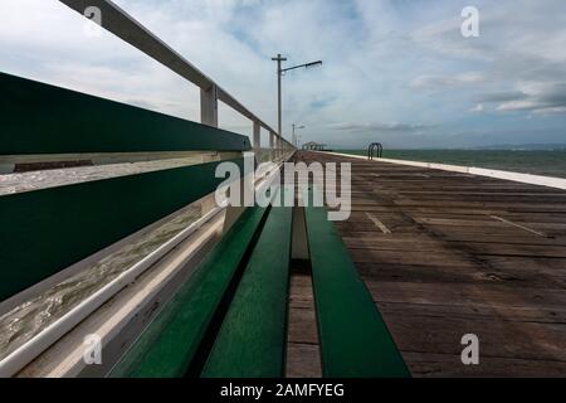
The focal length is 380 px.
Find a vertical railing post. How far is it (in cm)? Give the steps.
Position in the image: (209, 106)
Edge pixels: (209, 125), (210, 86)
Apparent size = sqrt((210 - 209)^2 + (125 - 86)^2) = 39 px
True size: about 25.0 cm
Depth = focal length * true size / apparent size = 380 * 25.0 / 39 = 243.6 cm
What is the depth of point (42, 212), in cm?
89.8
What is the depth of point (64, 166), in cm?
105.0
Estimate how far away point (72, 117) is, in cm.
98.6
